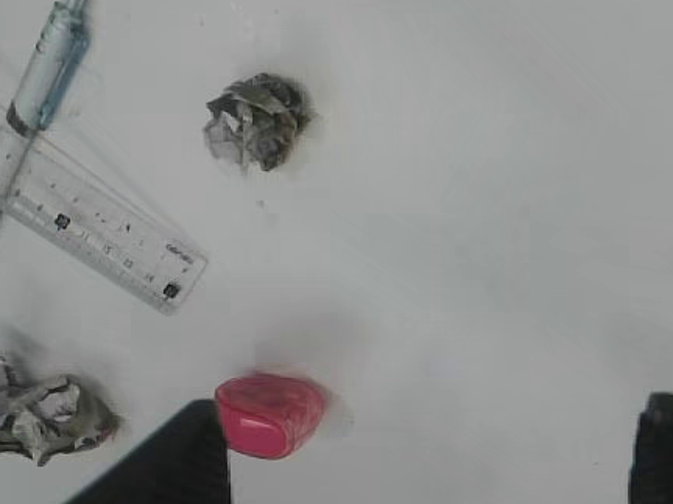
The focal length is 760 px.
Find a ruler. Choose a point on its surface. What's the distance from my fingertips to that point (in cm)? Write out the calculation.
Where the fingertips would meet: at (425, 418), depth ≈ 12.1 cm
Ruler: at (53, 198), depth ≈ 30.6 cm
Ahead = object depth − fingertip depth = 30.6 − 12.1 = 18.5 cm
Right of the fingertips ≈ -15.0 cm
Down from the fingertips ≈ -4.9 cm
Distance = √(ahead² + right² + down²) = √(18.5² + (-15.0)² + (-4.9)²) = 24.3 cm
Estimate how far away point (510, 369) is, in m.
0.30
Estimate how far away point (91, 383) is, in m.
0.33
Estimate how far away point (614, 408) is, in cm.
29.9
